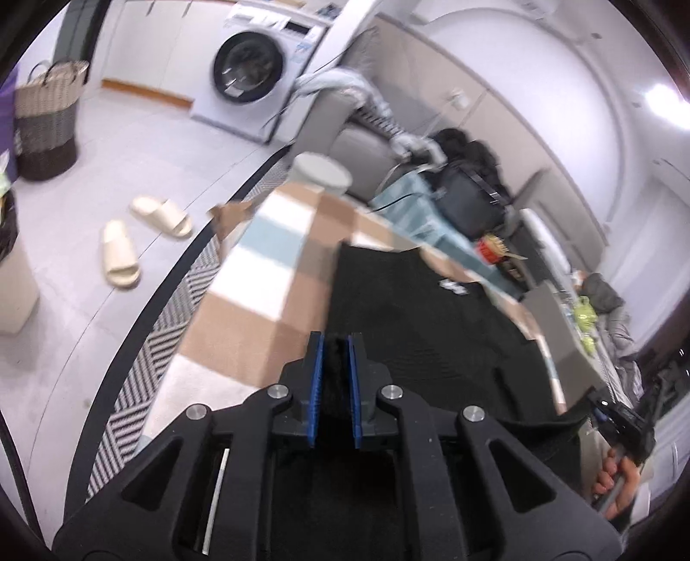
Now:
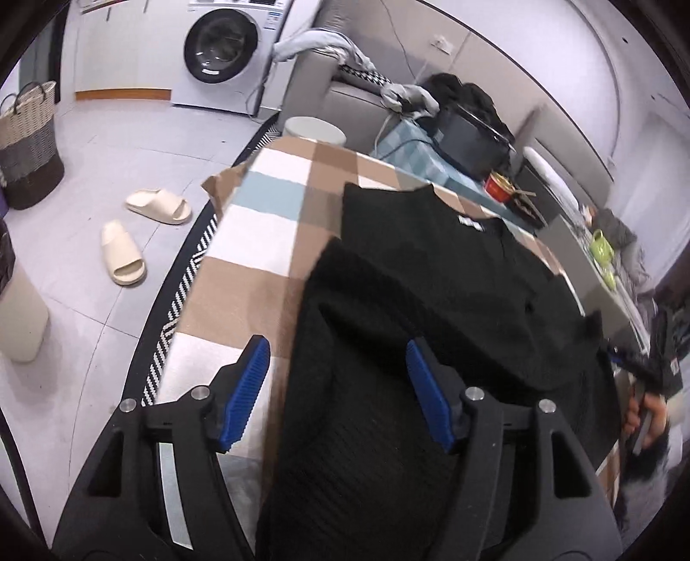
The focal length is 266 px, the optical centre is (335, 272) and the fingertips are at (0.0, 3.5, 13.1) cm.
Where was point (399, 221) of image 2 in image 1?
[384, 280]
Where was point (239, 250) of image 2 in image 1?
[239, 289]
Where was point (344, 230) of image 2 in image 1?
[333, 284]
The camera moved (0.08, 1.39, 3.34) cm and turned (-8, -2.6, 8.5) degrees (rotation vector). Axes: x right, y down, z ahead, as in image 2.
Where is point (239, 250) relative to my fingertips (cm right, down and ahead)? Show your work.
Match in image 1: (239, 289)
Lens distortion: too large to triangulate
Depth ≈ 22.3 cm
Right of the camera ≈ -8.4 cm
Down from the camera ≈ -2.0 cm
From the fingertips = (right, down, depth) - fingertips = (-8.4, -2.0, 22.3) - (0.0, 3.5, 13.1) = (-8.4, -5.5, 9.2) cm
Would the fingertips close on that exact spot? no
